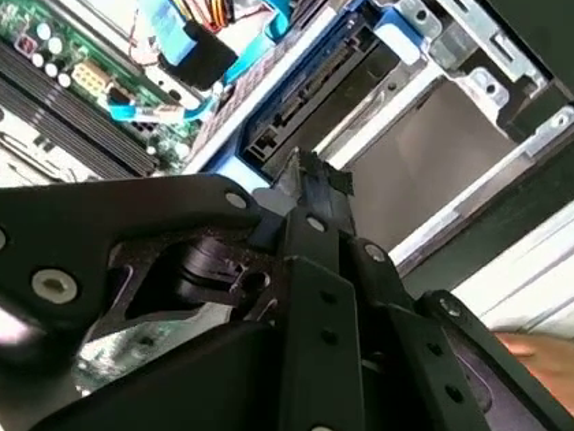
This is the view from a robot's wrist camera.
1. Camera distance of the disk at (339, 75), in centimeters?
~19.4 centimeters
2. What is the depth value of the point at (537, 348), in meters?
~0.431 meters
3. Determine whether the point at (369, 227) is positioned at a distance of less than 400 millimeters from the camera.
Yes
